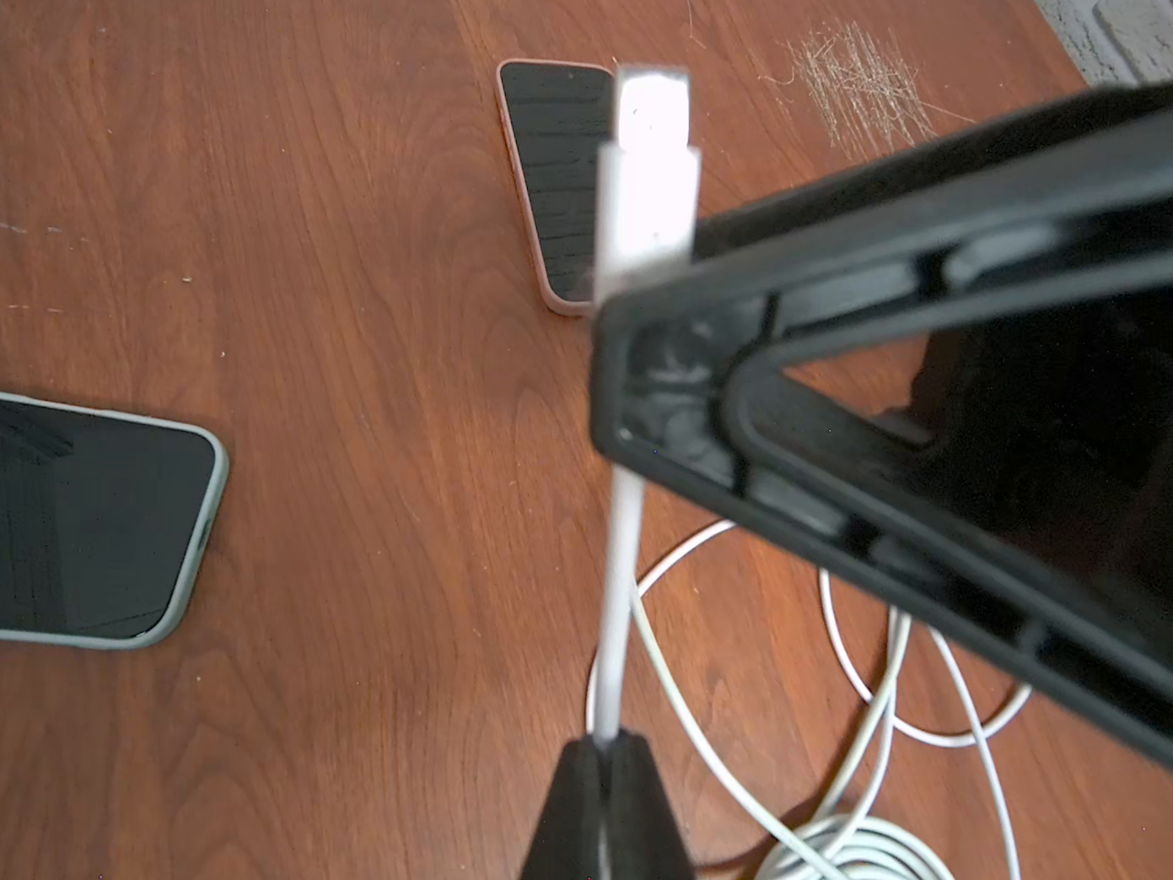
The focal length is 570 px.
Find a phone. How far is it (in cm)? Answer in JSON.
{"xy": [11, 518], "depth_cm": 18.7}
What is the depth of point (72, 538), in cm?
18.9
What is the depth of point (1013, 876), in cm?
22.9
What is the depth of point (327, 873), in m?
0.185
